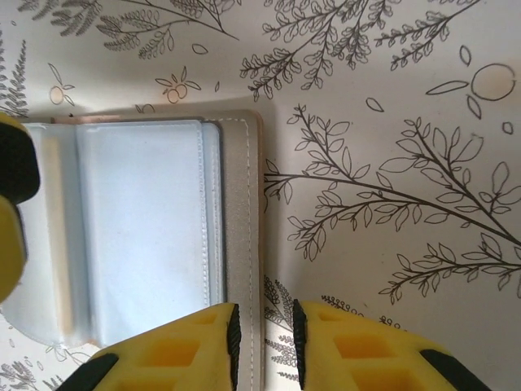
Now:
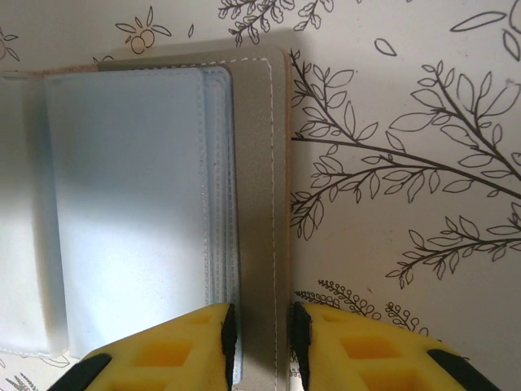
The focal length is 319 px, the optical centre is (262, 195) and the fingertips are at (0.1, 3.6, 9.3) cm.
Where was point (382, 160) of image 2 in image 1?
[373, 195]
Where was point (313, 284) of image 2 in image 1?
[316, 298]
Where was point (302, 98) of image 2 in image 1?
[307, 143]
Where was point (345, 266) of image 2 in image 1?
[344, 284]
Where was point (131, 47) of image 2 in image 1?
[167, 98]
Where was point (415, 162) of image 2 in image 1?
[401, 197]
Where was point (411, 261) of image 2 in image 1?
[400, 280]
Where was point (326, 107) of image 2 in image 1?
[327, 150]
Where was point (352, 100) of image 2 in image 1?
[348, 146]
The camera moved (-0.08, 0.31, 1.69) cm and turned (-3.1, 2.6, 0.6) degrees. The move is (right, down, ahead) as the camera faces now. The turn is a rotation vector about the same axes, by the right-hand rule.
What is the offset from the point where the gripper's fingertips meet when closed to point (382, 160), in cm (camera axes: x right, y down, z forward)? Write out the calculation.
Match in image 1: (373, 195)
Lens distortion: small
Without the rotation = (373, 195) rotated by (3.1, -2.6, -0.6) degrees = (357, 177)
Shift in x = 357 − 382 = -25 px
Pixels from centre = 357 − 262 = 95 px
Depth = (focal length × move right − pixels from centre × move ahead) ÷ shift = (319 × (-0.08) − 95 × 1.69) ÷ (-25) = (-25.52 − 160.55) ÷ (-25) = -186.07 ÷ (-25) = 7.4 cm
Right of the camera = (x − centre x) × depth ÷ focal length = (382 − 262) × 7.4 ÷ 319 = 2.8 cm
Down from the camera = (y − centre y) × depth ÷ focal length = (160 − 195) × 7.4 ÷ 319 = -0.8 cm
Offset = (right, down, depth) − fingertips = (2.8, -0.8, 7.4) − (0.1, 3.6, 9.3) = (2.7, -4.4, -1.9) cm
Between the fingers? no
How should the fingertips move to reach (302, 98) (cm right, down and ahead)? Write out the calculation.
Match in image 1: (307, 143)
Lens distortion: small
Without the rotation = (307, 143) rotated by (3.1, -2.6, -0.6) degrees = (292, 125)
Shift in y = 125 − 98 = 27 px
Pixels from centre = 125 − 195 = -70 px
Depth = (focal length × move down − pixels from centre × move ahead) ÷ shift = (319 × 0.31 − (-70) × 1.69) ÷ 27 = (98.89 − (-118.3)) ÷ 27 = 217.19 ÷ 27 = 8.0 cm
Right of the camera = (x − centre x) × depth ÷ focal length = (302 − 262) × 8.0 ÷ 319 = 1.0 cm
Down from the camera = (y − centre y) × depth ÷ focal length = (98 − 195) × 8.0 ÷ 319 = -2.4 cm
Offset = (right, down, depth) − fingertips = (1.0, -2.4, 8.0) − (0.1, 3.6, 9.3) = (0.9, -6.0, -1.3) cm
Between the fingers? no
